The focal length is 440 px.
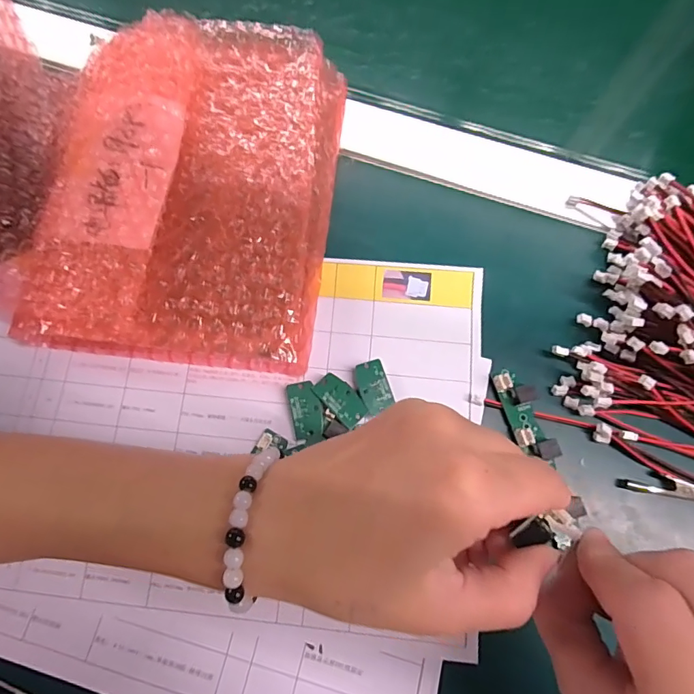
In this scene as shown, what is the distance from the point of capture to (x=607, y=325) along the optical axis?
25.9 centimetres

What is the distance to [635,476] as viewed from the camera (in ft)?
0.829

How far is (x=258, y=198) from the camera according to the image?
25.4cm

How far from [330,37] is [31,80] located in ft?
0.675

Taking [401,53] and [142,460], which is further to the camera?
[401,53]

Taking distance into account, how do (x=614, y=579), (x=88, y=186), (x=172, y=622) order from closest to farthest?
(x=614, y=579) → (x=172, y=622) → (x=88, y=186)

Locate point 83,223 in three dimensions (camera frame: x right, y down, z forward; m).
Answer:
(-0.144, -0.067, 0.232)

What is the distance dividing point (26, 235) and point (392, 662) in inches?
11.84

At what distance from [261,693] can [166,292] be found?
208 millimetres

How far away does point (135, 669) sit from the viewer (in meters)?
0.207

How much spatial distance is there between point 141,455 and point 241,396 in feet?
0.304

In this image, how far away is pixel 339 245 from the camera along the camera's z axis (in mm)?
272

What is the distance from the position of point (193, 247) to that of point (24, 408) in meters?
0.132

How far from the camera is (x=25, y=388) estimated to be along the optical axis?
23.9cm

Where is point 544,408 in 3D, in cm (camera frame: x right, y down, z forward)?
(10.8, 3.4, 25.4)

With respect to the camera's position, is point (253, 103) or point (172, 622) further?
point (253, 103)

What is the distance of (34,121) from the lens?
279mm

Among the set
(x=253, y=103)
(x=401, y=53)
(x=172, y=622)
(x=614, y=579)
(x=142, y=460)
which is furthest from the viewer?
(x=401, y=53)

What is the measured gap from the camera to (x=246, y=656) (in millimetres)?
211

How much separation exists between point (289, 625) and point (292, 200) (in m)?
0.226

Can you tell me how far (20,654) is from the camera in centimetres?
20.4

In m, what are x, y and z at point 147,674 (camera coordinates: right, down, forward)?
(-0.099, 0.163, 0.207)
